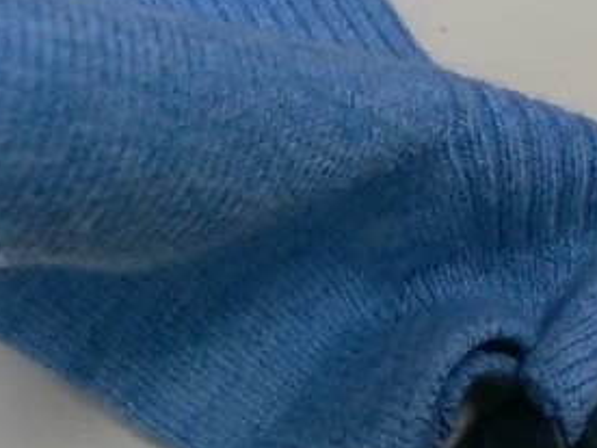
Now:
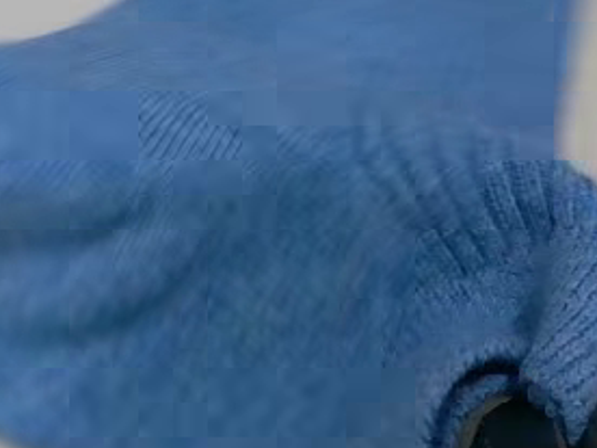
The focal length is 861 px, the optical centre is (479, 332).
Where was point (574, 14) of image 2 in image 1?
out of view
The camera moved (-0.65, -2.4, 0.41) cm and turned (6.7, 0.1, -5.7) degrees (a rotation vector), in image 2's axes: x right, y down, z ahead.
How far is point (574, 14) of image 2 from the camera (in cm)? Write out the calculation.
Match in image 1: out of view, so can't triangulate
Estimated depth ≈ 16.9 cm
